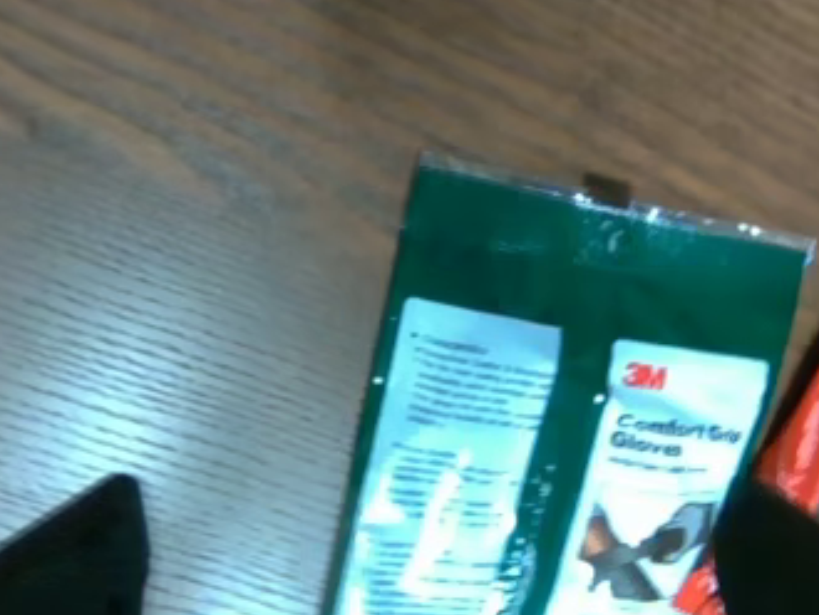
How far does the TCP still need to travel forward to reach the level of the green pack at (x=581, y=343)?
0.15 meters forward.
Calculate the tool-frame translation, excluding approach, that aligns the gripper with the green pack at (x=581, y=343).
0.05 meters right and 0.07 meters down.
